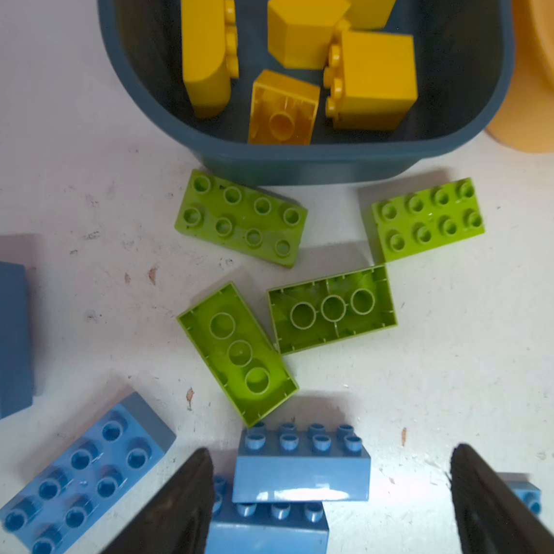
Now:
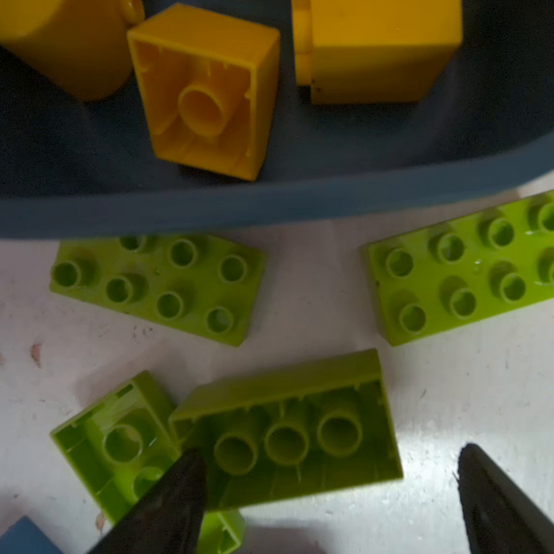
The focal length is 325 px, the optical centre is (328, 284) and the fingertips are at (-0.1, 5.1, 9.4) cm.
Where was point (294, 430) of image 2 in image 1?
[338, 299]
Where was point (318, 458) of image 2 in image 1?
[351, 316]
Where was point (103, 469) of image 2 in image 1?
[208, 342]
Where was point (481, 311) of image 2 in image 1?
[434, 241]
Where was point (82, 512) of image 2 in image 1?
[177, 388]
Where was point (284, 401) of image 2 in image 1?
[333, 279]
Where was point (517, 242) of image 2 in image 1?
[451, 204]
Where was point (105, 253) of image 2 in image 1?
[214, 205]
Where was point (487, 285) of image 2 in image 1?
[436, 227]
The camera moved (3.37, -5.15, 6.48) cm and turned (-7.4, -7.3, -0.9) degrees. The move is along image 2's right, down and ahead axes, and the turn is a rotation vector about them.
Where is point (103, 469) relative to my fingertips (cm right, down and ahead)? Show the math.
In image 1: (208, 342)
Lens distortion: small
With the camera's turn undone = (208, 342) rotated by (7.4, 7.3, 0.9) degrees = (254, 297)
Shift in y = 297 − 469 = -172 px
Pixels from centre = 297 − 284 = 13 px
Depth = (focal length × move down − pixels from centre × move ahead) ÷ shift = (325 × (-5.15) − 13 × 6.48) ÷ (-172) = (-1673.75 − 84.24) ÷ (-172) = -1757.99 ÷ (-172) = 10.2 cm
Right of the camera ≈ -7.1 cm
Down from the camera ≈ 5.5 cm
From the fingertips = (right, down, depth) − fingertips = (-7.1, 5.5, 10.2) − (-0.1, 5.1, 9.4) = (-7.0, 0.4, 0.8) cm
Between the fingers? no
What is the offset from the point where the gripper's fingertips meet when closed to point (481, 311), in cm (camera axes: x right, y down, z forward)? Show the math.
In image 1: (434, 241)
Lens distortion: small
With the camera's turn undone = (434, 241) rotated by (7.4, 7.3, 0.9) degrees = (487, 196)
Shift in y = 196 − 311 = -115 px
Pixels from centre = 196 − 284 = -88 px
Depth = (focal length × move down − pixels from centre × move ahead) ÷ shift = (325 × (-5.15) − (-88) × 6.48) ÷ (-115) = (-1673.75 − (-570.24)) ÷ (-115) = -1103.51 ÷ (-115) = 9.6 cm
Right of the camera = (x − centre x) × depth ÷ focal length = (481 − 328) × 9.6 ÷ 325 = 4.5 cm
Down from the camera = (y − centre y) × depth ÷ focal length = (311 − 284) × 9.6 ÷ 325 = 0.8 cm
From the fingertips = (right, down, depth) − fingertips = (4.5, 0.8, 9.6) − (-0.1, 5.1, 9.4) = (4.6, -4.3, 0.2) cm
Between the fingers? no
